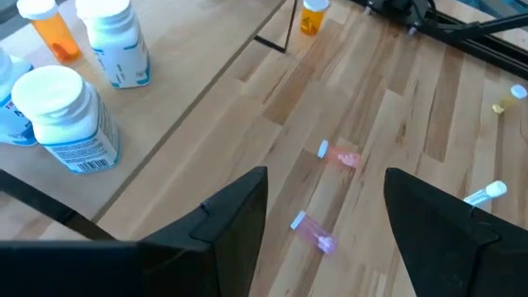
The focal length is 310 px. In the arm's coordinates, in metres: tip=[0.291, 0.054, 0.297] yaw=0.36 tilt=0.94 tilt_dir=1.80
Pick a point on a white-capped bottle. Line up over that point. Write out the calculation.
White-capped bottle: pixel (15, 125)
Where the gripper would land: (265, 284)
Offset right in the picture ≈ -0.215 m
Offset up in the picture ≈ 0.086 m
Picture right, in the arm's axes = (cos(yaw), sin(yaw)) = (cos(0.36), sin(0.36)) = (0.936, 0.352)
Picture up, in the arm's axes = (-sin(yaw), cos(yaw)) = (-0.352, 0.936)
Move = offset right × picture right + offset up × picture up = -0.215 × (0.936, 0.352) + 0.086 × (-0.352, 0.936) = (-0.232, 0.005) m
Target = tip + move = (0.291, 0.054) + (-0.232, 0.005) = (0.059, 0.059) m
Length of the move = √((-0.232)² + 0.005²) = 0.232 m
Lined up already (within 0.02 m)? 0.232 ≥ 0.02, so no
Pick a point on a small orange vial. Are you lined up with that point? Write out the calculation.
Small orange vial: pixel (36, 4)
Where the gripper would land: (265, 284)
Offset right in the picture ≈ -0.226 m
Offset up in the picture ≈ 0.186 m
Picture right, in the arm's axes = (cos(yaw), sin(yaw)) = (cos(0.36), sin(0.36)) = (0.936, 0.352)
Picture up, in the arm's axes = (-sin(yaw), cos(yaw)) = (-0.352, 0.936)
Move = offset right × picture right + offset up × picture up = -0.226 × (0.936, 0.352) + 0.186 × (-0.352, 0.936) = (-0.277, 0.095) m
Target = tip + move = (0.291, 0.054) + (-0.277, 0.095) = (0.014, 0.149) m
Length of the move = √((-0.277)² + 0.095²) = 0.293 m
Lined up (within 0.02 m)? 0.293 ≥ 0.02, so no
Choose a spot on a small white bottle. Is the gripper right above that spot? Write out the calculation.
Small white bottle: pixel (58, 99)
Where the gripper would land: (265, 284)
Offset right in the picture ≈ -0.159 m
Offset up in the picture ≈ 0.079 m
Picture right, in the arm's axes = (cos(yaw), sin(yaw)) = (cos(0.36), sin(0.36)) = (0.936, 0.352)
Picture up, in the arm's axes = (-sin(yaw), cos(yaw)) = (-0.352, 0.936)
Move = offset right × picture right + offset up × picture up = -0.159 × (0.936, 0.352) + 0.079 × (-0.352, 0.936) = (-0.177, 0.018) m
Target = tip + move = (0.291, 0.054) + (-0.177, 0.018) = (0.114, 0.072) m
Length of the move = √((-0.177)² + 0.018²) = 0.178 m
Lined up (within 0.02 m)? 0.178 ≥ 0.02, so no
